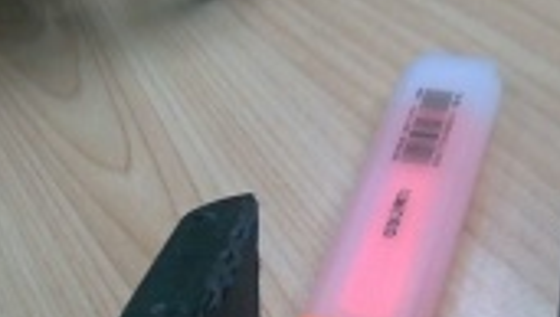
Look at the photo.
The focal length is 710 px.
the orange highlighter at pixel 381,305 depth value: 13.6cm
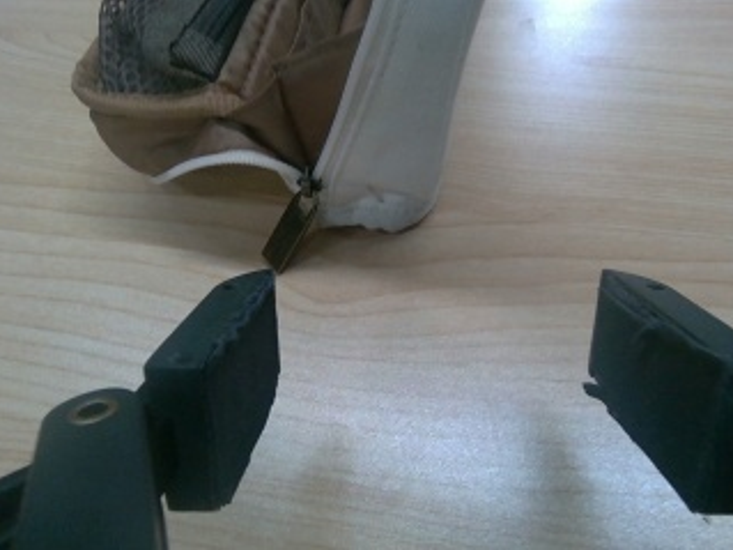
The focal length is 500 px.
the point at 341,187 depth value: 14.6cm
